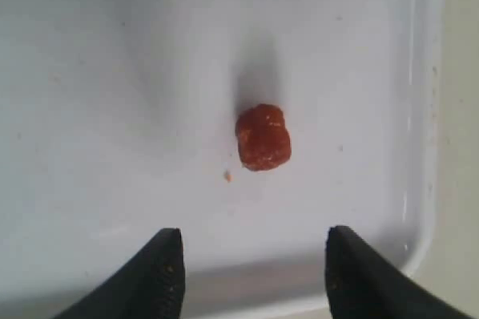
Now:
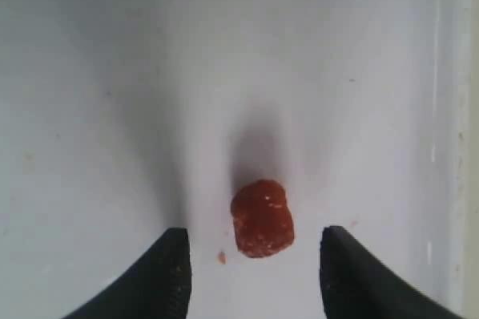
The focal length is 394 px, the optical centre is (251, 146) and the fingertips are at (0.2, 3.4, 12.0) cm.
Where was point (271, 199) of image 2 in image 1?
[271, 119]
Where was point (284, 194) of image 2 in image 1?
[282, 115]
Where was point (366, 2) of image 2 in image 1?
out of view
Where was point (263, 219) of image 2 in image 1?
[264, 135]
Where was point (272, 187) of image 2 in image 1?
[272, 109]
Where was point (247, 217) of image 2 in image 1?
[251, 133]
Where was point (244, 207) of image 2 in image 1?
[248, 124]
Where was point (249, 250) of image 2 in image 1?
[253, 162]
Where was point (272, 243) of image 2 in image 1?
[273, 156]
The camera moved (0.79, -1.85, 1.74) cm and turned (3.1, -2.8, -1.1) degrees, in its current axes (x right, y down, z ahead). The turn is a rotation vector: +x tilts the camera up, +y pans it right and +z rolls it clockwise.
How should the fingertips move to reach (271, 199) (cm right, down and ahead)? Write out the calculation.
Match in image 1: (271, 119)
Lens distortion: small
Without the rotation = (271, 119) rotated by (-3.1, 2.8, 1.1) degrees = (291, 141)
Shift in y = 141 - 199 = -58 px
Pixels from centre = 141 - 146 = -5 px
Depth = (focal length * move down - pixels from centre * move ahead) / shift = (394 * (-1.85) - (-5) * 1.74) / (-58) = (-728.9 - (-8.7)) / (-58) = -720.2 / (-58) = 12.4 cm
Right of the camera = (x - centre x) * depth / focal length = (271 - 251) * 12.4 / 394 = 0.6 cm
Down from the camera = (y - centre y) * depth / focal length = (199 - 146) * 12.4 / 394 = 1.7 cm
Offset = (right, down, depth) - fingertips = (0.6, 1.7, 12.4) - (0.2, 3.4, 12.0) = (0.4, -1.7, 0.4) cm
If I closed now, would that point be between the fingertips? maybe
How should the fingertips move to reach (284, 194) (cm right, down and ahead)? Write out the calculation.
Match in image 1: (282, 115)
Lens distortion: small
Without the rotation = (282, 115) rotated by (-3.1, 2.8, 1.1) degrees = (302, 137)
Shift in y = 137 - 194 = -57 px
Pixels from centre = 137 - 146 = -9 px
Depth = (focal length * move down - pixels from centre * move ahead) / shift = (394 * (-1.85) - (-9) * 1.74) / (-57) = (-728.9 - (-15.66)) / (-57) = -713.24 / (-57) = 12.5 cm
Right of the camera = (x - centre x) * depth / focal length = (284 - 251) * 12.5 / 394 = 1.0 cm
Down from the camera = (y - centre y) * depth / focal length = (194 - 146) * 12.5 / 394 = 1.5 cm
Offset = (right, down, depth) - fingertips = (1.0, 1.5, 12.5) - (0.2, 3.4, 12.0) = (0.8, -1.9, 0.5) cm
If I closed now, would that point be between the fingertips? maybe
